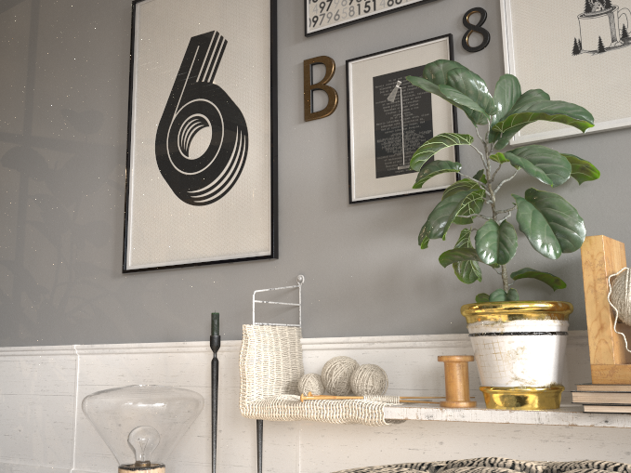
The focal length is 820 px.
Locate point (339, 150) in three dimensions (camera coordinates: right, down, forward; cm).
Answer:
(9, -31, 294)

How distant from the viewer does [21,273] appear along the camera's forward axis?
12.9 feet

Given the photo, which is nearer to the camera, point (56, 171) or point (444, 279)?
point (444, 279)

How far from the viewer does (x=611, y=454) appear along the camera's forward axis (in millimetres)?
2307

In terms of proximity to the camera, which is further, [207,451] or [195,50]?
[195,50]

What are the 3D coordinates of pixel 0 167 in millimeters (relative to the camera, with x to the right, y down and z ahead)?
(-1602, -349, 4132)

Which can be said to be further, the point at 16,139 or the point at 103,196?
the point at 16,139

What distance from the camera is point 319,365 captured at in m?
2.89

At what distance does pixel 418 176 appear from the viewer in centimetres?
239

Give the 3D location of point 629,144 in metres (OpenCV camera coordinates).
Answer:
(0.90, -0.26, 2.36)

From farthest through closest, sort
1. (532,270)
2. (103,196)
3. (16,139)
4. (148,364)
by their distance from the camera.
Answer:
(16,139), (103,196), (148,364), (532,270)

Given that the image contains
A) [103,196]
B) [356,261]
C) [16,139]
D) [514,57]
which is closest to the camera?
[514,57]

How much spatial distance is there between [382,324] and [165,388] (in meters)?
0.80

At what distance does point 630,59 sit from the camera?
236 centimetres

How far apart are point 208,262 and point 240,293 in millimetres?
184

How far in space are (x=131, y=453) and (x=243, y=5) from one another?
69.0 inches

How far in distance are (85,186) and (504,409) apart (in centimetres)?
228

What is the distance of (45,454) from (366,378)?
1.80 meters

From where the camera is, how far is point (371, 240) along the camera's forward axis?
2822 millimetres

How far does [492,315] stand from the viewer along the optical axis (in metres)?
2.19

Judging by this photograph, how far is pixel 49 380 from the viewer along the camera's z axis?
146 inches

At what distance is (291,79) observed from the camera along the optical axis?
3103mm

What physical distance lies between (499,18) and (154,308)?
1770 millimetres
